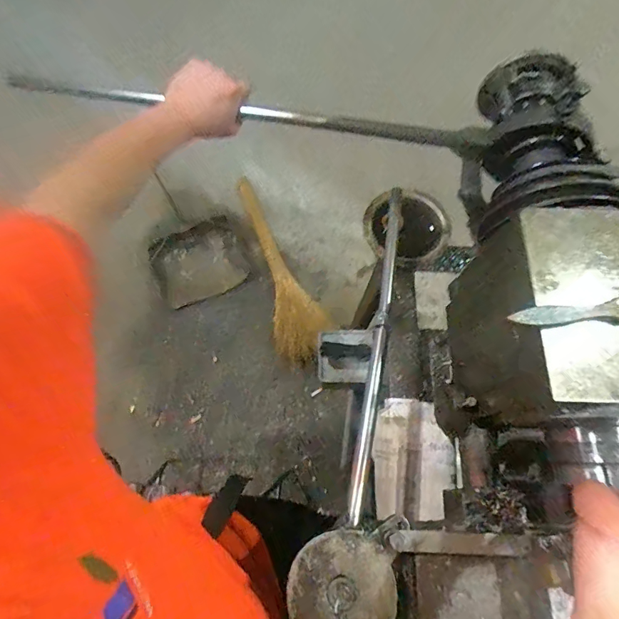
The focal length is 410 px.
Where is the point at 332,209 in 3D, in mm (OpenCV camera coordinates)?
(90, -389, 1591)

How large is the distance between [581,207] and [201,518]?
0.526 m

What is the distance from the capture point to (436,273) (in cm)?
64.9

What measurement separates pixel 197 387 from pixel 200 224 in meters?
0.569

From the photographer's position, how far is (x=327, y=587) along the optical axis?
0.379m

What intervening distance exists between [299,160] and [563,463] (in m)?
1.325

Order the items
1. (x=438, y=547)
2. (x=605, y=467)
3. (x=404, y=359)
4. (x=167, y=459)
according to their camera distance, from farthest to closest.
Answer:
(x=167, y=459), (x=404, y=359), (x=438, y=547), (x=605, y=467)

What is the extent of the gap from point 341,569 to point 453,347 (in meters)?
0.340

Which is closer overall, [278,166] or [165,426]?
[165,426]

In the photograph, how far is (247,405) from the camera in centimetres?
133.1

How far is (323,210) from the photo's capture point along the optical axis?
5.246 ft

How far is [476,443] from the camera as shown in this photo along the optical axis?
1.552 ft

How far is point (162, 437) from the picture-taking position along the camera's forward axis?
4.093ft

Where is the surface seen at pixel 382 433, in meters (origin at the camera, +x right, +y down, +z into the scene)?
(0.109, 0.184, 0.611)

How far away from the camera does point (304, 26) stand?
0.698 m

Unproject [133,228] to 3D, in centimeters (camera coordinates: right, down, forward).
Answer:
(-56.6, -26.0, 131.8)

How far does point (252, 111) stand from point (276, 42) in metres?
0.285

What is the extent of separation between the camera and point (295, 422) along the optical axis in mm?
1306

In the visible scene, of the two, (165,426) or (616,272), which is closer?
(616,272)

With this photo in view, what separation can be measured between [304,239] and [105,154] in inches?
42.12

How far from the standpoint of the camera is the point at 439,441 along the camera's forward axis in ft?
1.837

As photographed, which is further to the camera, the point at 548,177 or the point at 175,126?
the point at 175,126

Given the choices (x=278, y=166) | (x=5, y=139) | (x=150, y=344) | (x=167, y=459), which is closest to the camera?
(x=5, y=139)
